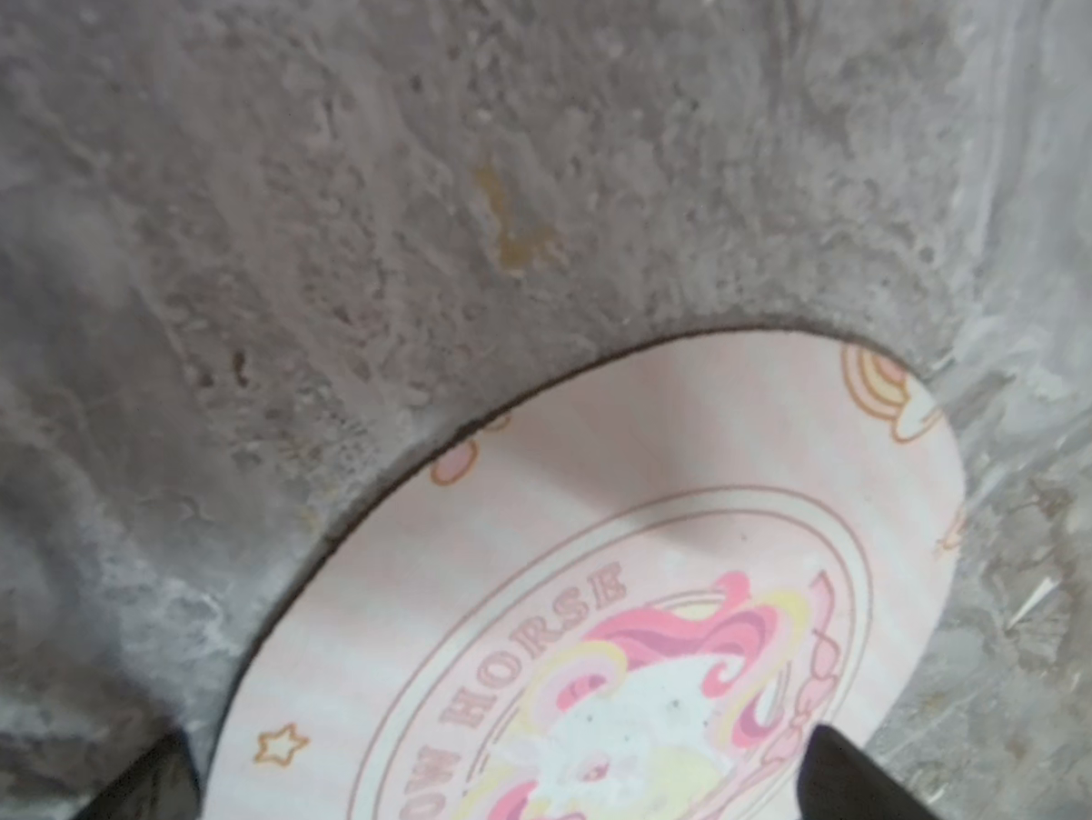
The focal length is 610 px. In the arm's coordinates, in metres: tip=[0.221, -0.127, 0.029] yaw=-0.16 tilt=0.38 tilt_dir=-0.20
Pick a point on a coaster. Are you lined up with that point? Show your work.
Coaster: at (540, 686)
Where the gripper would land: (467, 676)
Offset right in the picture: about 0.015 m
Offset up in the picture: about -0.009 m
Picture right, in the arm's axes = (cos(yaw), sin(yaw)) = (cos(-0.16), sin(-0.16)) = (0.987, -0.159)
Picture up, in the arm's axes = (-sin(yaw), cos(yaw)) = (0.159, 0.987)
Move = offset right * picture right + offset up * picture up = 0.015 * (0.987, -0.159) + (-0.009) * (0.159, 0.987) = (0.013, -0.011) m
New position = tip + move = (0.221, -0.127) + (0.013, -0.011) = (0.234, -0.138) m
Distance to move = sqrt(0.013^2 + (-0.011)^2) = 0.017 m
Lined up (within 0.02 m)? 0.017 < 0.02, so yes
